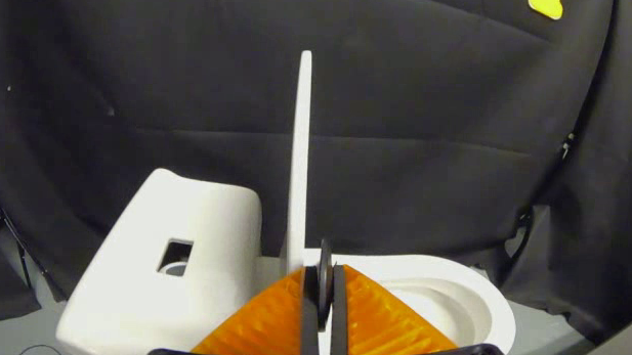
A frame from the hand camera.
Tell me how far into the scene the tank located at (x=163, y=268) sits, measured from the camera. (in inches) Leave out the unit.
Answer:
13.4
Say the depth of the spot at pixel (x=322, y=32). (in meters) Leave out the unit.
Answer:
0.610
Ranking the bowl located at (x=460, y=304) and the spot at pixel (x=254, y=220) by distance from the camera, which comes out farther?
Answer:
bowl located at (x=460, y=304)
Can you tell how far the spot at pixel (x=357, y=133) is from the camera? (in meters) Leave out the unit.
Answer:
0.759
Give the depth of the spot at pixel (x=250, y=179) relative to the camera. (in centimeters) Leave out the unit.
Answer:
76.8
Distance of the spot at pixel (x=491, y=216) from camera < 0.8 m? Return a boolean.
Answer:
false
